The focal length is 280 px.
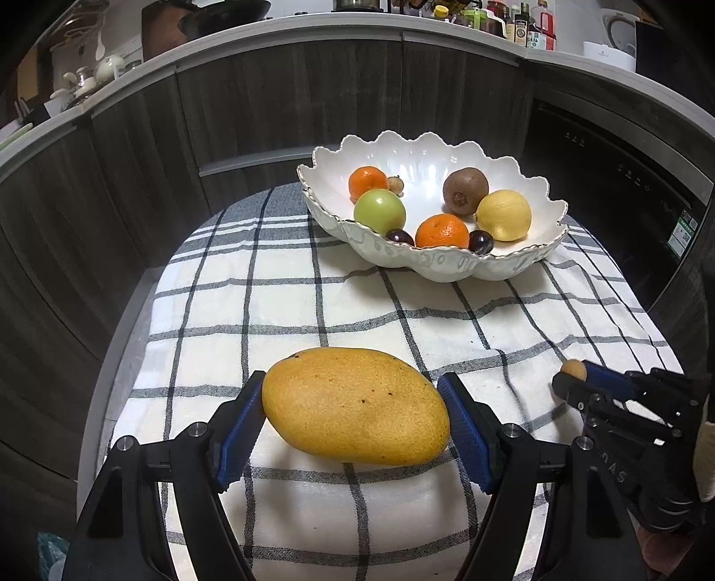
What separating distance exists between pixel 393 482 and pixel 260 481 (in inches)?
2.96

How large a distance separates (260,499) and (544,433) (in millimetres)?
183

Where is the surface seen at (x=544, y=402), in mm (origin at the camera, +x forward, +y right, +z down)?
(153, 136, 71)

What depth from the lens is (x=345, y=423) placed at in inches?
3.44

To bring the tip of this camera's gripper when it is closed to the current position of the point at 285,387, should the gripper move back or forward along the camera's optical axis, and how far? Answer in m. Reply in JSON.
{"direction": "back", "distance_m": 0.035}

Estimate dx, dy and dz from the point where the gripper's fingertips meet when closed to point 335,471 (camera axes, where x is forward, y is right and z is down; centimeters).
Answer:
(0.3, -1.0, 5.9)

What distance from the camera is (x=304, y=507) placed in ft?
0.39

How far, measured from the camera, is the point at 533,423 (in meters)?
0.14

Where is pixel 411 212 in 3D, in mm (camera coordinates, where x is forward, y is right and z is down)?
(300, 66, -105)

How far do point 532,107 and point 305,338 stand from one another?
0.87 m

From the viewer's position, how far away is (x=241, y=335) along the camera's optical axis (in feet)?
0.65

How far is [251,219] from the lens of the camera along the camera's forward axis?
31.0 centimetres

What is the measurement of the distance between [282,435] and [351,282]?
159mm

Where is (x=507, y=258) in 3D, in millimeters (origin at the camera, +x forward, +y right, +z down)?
(163, 103, -30)

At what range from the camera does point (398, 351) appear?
7.45 inches

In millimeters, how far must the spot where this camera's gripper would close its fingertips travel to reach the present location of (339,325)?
77

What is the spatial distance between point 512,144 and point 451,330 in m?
0.81

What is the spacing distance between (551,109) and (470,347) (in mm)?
751

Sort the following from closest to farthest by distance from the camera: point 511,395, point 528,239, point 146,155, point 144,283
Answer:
point 511,395 → point 528,239 → point 146,155 → point 144,283

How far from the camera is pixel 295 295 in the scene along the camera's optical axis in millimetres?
226

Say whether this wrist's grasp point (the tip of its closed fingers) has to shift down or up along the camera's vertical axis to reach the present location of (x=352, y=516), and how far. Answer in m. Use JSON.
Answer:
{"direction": "down", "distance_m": 0.080}

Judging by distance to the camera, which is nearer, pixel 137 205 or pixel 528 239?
pixel 528 239

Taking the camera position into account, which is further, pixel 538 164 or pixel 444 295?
pixel 538 164

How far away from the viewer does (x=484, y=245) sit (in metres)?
0.23

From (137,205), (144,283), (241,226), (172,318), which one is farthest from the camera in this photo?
(144,283)

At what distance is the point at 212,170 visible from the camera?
2.140ft

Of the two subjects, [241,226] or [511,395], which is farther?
[241,226]
